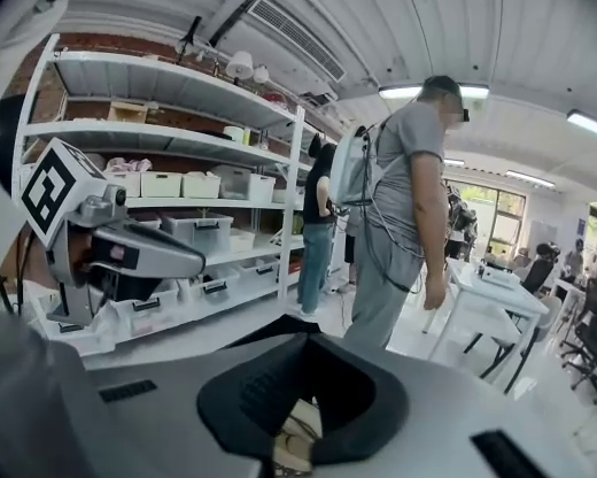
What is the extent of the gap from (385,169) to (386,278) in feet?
1.435

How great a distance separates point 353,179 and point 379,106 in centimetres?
271.5

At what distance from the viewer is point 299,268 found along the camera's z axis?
7.127 feet

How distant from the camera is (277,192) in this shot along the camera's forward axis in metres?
1.768

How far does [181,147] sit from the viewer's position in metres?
1.132

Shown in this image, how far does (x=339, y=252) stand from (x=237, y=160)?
196.4 cm

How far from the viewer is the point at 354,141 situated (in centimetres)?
68.7

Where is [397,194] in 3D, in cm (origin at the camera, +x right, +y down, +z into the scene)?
(37.7, -17.4, 59.4)

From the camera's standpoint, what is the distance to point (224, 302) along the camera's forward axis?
4.301 feet

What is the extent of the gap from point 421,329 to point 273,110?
250.2cm

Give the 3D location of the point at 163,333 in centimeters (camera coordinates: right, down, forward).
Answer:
(-105.3, 70.8, 103.4)

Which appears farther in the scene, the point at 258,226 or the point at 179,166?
the point at 258,226

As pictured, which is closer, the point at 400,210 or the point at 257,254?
the point at 400,210

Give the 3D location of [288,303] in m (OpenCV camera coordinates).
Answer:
(-0.106, 0.676, 1.719)

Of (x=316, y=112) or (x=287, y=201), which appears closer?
(x=287, y=201)

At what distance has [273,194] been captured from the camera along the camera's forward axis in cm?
177.8

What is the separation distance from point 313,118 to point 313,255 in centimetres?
221.3

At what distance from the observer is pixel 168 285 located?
3.205ft

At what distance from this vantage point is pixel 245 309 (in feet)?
5.039

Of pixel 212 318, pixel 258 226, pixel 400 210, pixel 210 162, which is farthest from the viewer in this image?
pixel 258 226

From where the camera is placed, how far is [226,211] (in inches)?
71.81

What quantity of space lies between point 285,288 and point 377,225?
1.386 metres

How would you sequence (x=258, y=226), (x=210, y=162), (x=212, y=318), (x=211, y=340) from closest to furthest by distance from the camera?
(x=211, y=340) → (x=212, y=318) → (x=210, y=162) → (x=258, y=226)
